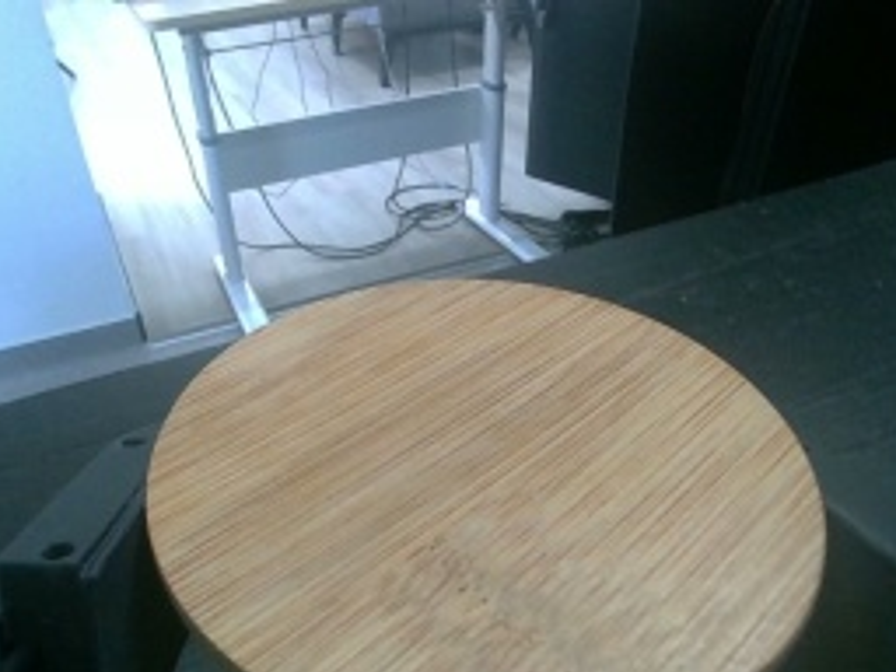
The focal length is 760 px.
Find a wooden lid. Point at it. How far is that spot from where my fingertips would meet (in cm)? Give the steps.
Where the fingertips would meet: pixel (460, 463), depth ~ 11.2 cm
Wooden lid: pixel (488, 523), depth ~ 6.0 cm
Forward = object depth - fingertip depth = 6.0 - 11.2 = -5.2 cm
Right of the fingertips ~ -0.3 cm
Down from the fingertips ~ 0.2 cm
Straight-line distance = sqrt(forward**2 + right**2 + down**2) = sqrt((-5.2)**2 + (-0.3)**2 + 0.2**2) = 5.2 cm
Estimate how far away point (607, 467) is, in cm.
6.5
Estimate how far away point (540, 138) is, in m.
2.11
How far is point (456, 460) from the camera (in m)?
0.07
